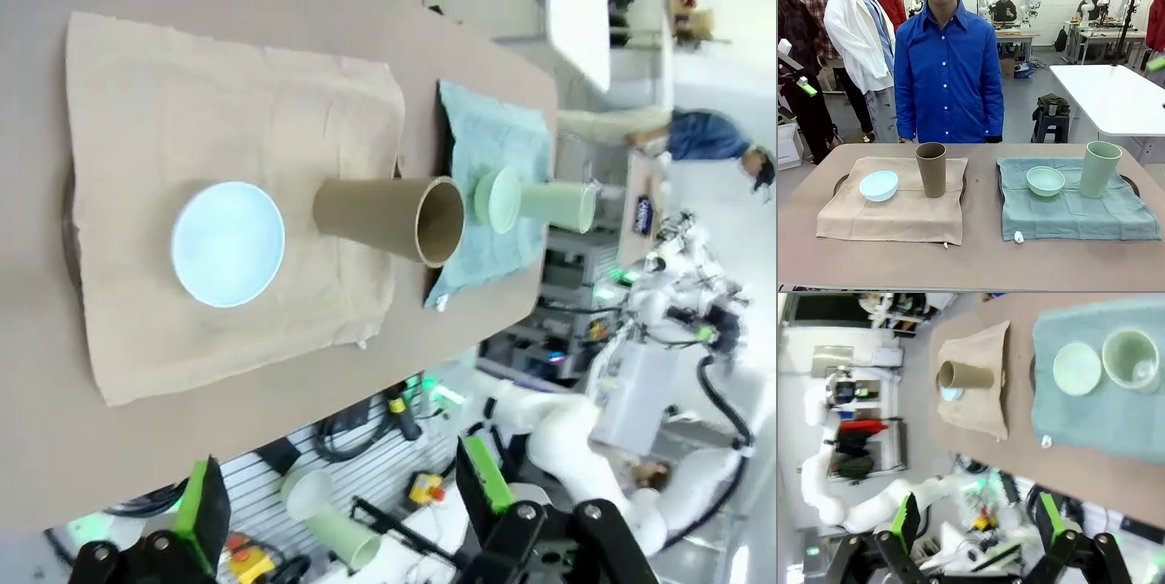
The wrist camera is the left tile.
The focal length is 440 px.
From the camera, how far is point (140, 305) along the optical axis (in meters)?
0.371

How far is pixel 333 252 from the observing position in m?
0.544

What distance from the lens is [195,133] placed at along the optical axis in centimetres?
37.6

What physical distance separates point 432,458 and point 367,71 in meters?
1.033

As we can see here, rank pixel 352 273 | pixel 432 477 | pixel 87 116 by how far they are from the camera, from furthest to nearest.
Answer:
pixel 432 477 → pixel 352 273 → pixel 87 116

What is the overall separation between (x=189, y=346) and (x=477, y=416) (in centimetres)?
79.7

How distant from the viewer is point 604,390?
7.374ft

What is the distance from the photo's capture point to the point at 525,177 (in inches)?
34.80

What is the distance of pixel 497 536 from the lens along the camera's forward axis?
3.47 inches

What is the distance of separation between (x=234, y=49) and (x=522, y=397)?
91.0 centimetres

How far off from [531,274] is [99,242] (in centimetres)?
94.2

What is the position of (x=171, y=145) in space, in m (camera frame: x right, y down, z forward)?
(-0.191, -0.144, 0.361)

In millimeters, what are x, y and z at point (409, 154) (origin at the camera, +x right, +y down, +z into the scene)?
(45, -212, 612)

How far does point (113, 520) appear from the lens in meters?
0.499

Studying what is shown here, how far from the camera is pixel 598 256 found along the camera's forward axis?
2162mm

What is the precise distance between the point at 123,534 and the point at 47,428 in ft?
0.927

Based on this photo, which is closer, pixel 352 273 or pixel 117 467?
pixel 117 467

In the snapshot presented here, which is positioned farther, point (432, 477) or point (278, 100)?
point (432, 477)

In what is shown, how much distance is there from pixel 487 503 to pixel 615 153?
182.95 inches

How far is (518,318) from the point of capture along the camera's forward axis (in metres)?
1.046

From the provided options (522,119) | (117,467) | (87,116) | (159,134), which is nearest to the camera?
(87,116)

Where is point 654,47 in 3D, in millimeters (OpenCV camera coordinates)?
(2285, -2098, 2693)

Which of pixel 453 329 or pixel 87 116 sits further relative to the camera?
pixel 453 329
